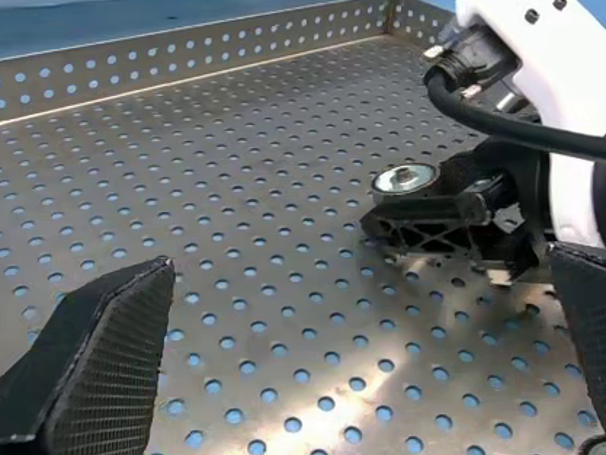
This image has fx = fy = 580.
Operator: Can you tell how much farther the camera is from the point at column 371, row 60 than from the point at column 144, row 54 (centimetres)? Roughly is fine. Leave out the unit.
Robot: 9
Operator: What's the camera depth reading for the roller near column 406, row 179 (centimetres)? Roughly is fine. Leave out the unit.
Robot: 28
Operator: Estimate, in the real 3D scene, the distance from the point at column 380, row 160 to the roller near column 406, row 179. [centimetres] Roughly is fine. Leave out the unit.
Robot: 9
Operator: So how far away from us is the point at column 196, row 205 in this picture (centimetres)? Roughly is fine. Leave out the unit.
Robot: 32
